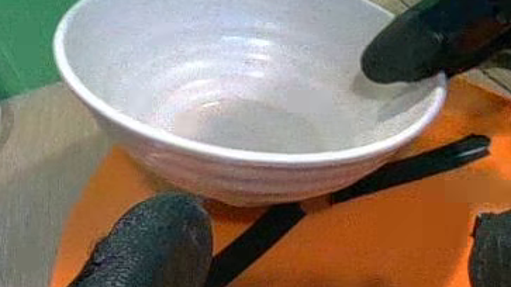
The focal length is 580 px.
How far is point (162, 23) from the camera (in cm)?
28.8
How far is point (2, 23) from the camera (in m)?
0.387
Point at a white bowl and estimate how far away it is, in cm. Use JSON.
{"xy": [220, 71], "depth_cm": 30.7}
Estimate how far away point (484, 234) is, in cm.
9.6
